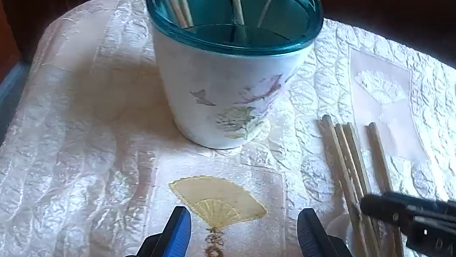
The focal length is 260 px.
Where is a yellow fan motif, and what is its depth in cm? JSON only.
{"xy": [217, 202], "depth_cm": 19.4}
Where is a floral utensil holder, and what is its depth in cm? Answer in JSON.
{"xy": [230, 88], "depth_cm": 15.2}
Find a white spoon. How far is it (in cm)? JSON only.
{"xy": [339, 227], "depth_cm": 19.5}
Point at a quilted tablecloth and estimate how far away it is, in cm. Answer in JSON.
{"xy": [78, 147], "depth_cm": 19.4}
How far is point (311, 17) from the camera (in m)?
0.159
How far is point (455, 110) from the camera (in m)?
0.295
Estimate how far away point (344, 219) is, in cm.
19.9
